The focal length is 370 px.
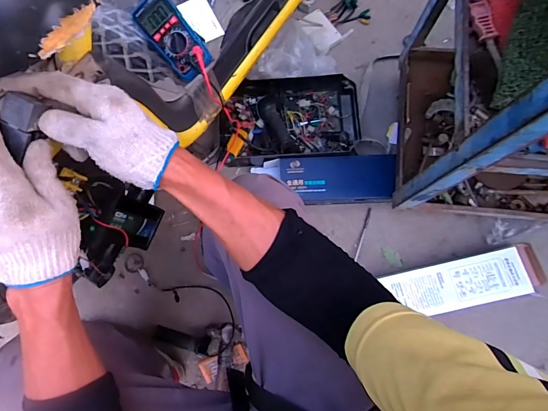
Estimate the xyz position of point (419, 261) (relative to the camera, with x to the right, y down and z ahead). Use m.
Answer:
(0.349, 0.136, 0.927)

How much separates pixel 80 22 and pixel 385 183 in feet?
2.463

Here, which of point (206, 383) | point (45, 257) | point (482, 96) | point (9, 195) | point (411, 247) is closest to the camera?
point (9, 195)

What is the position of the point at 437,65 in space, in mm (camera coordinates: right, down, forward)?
(367, -318, 870)

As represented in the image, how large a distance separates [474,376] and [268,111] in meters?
0.735

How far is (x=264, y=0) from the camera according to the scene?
26.30 inches

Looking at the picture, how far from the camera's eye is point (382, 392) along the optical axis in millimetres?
323

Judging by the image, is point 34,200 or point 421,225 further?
point 421,225

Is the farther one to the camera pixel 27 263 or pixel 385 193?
pixel 385 193

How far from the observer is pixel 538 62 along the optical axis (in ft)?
1.862

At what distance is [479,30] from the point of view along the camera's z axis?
589 mm

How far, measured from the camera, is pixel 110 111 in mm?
320

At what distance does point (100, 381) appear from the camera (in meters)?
0.373

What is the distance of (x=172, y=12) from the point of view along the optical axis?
561 mm

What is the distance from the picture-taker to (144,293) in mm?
879

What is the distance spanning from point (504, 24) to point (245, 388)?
2.253 feet

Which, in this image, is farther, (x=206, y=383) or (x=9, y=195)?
(x=206, y=383)

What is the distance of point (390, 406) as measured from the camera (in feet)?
1.042

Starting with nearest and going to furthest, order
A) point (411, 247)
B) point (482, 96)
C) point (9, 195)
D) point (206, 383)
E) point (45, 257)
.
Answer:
point (9, 195), point (45, 257), point (482, 96), point (206, 383), point (411, 247)

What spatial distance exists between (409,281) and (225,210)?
2.078ft

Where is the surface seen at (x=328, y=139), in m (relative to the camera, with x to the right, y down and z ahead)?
(0.134, -0.164, 0.928)

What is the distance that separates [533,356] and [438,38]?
2.608 ft

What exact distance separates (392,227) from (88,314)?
2.539ft
